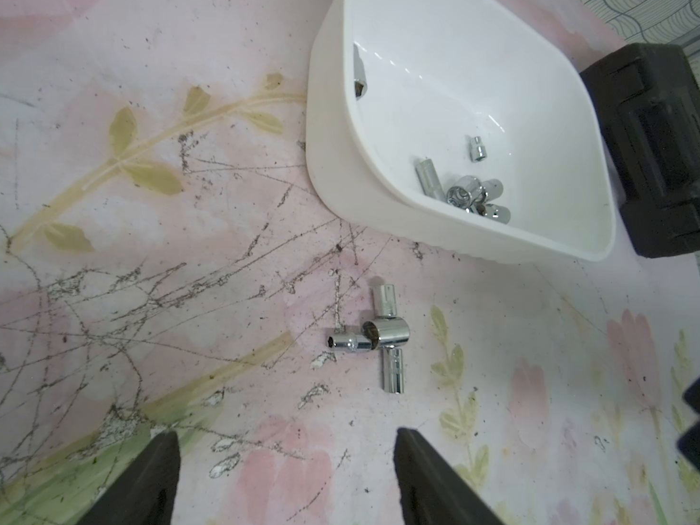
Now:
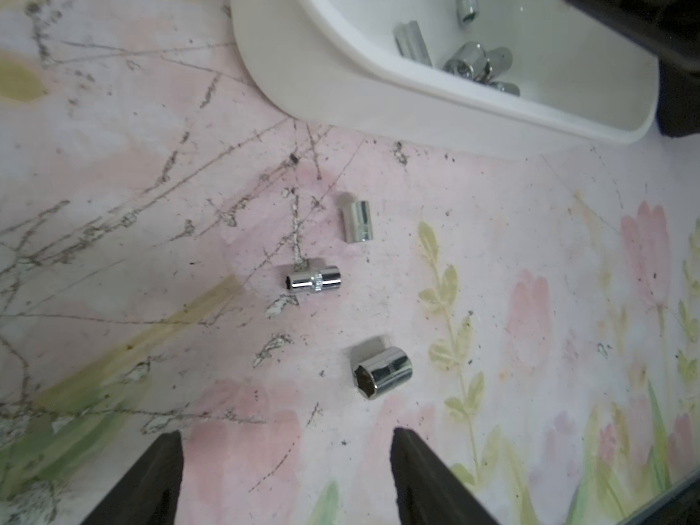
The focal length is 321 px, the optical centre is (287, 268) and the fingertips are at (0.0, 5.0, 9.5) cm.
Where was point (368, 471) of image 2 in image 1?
[386, 522]
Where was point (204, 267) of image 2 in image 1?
[269, 322]
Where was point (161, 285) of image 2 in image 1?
[238, 332]
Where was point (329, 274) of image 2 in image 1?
[362, 339]
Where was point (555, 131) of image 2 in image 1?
[535, 249]
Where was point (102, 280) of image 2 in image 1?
[200, 322]
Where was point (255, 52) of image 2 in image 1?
[319, 172]
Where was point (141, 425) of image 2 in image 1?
[212, 443]
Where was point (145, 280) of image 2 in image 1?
[228, 327]
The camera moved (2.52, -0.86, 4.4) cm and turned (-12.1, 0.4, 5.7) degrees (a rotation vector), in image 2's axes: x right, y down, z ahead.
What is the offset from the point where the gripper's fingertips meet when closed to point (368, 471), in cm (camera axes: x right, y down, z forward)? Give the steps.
Same point in image 1: (386, 522)
Lens distortion: small
With the camera's turn undone = (386, 522) rotated by (12.1, -0.4, -5.7) degrees = (390, 417)
Shift in y = 417 − 471 = -54 px
Pixels from centre = 417 − 268 = 149 px
Depth = (focal length × move down − pixels from centre × move ahead) / shift = (321 × (-0.86) − 149 × 4.4) / (-54) = (-276.06 − 655.6) / (-54) = -931.66 / (-54) = 17.3 cm
Right of the camera ≈ 4.4 cm
Down from the camera ≈ 10.2 cm
From the fingertips = (right, down, depth) − fingertips = (4.4, 10.2, 17.3) − (0.0, 5.0, 9.5) = (4.4, 5.2, 7.8) cm
If I closed now, would that point be between the fingertips? no
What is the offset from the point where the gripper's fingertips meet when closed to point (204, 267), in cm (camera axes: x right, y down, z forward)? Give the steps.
Same point in image 1: (269, 322)
Lens distortion: small
With the camera's turn undone = (269, 322) rotated by (12.1, -0.4, -5.7) degrees = (269, 255)
Shift in x = 269 − 204 = 65 px
Pixels from centre = 269 − 287 = -18 px
Depth = (focal length × move right − pixels from centre × move ahead) / shift = (321 × 2.52 − (-18) × 4.4) / 65 = (808.92 − (-79.2)) / 65 = 888.12 / 65 = 13.7 cm
Right of the camera = (x − centre x) × depth / focal length = (204 − 287) × 13.7 / 321 = -3.5 cm
Down from the camera = (y − centre y) × depth / focal length = (267 − 268) × 13.7 / 321 = 0.0 cm
From the fingertips = (right, down, depth) − fingertips = (-3.5, 0.0, 13.7) − (0.0, 5.0, 9.5) = (-3.5, -5.0, 4.2) cm
If I closed now, would that point be between the fingertips? no
